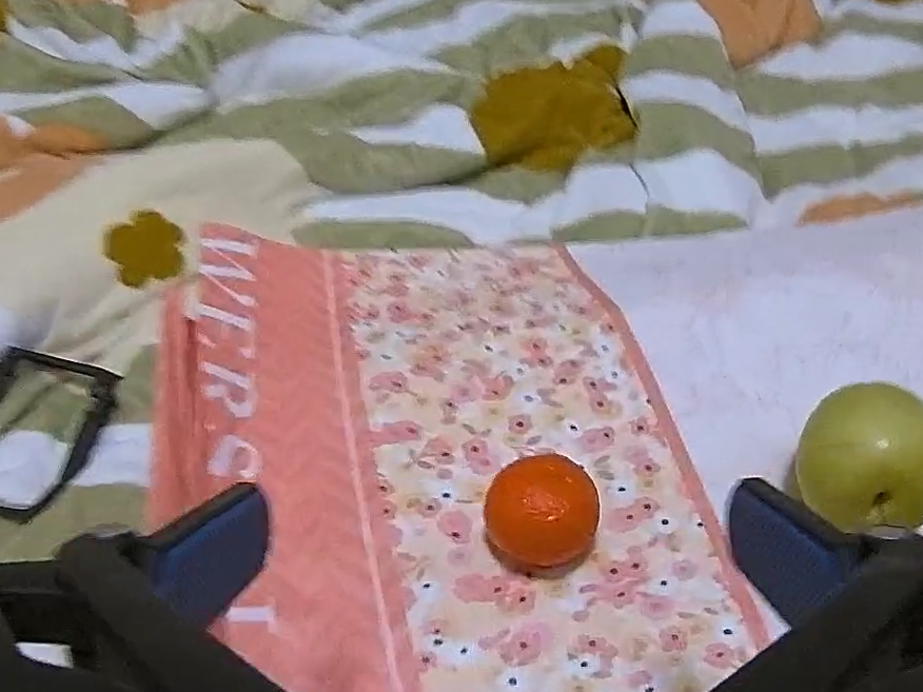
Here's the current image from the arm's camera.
In a swap of the round green apple @ <871, 456> and the small round orange mandarin @ <539, 511>, is the round green apple @ <871, 456>'s trip across the image toward the right or left? Return JSON.
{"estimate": "left"}
To correct an aim that landed on the small round orange mandarin @ <539, 511> when the round green apple @ <871, 456> was the target, which way in the image should it move, left or right? Return JSON.
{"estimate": "right"}
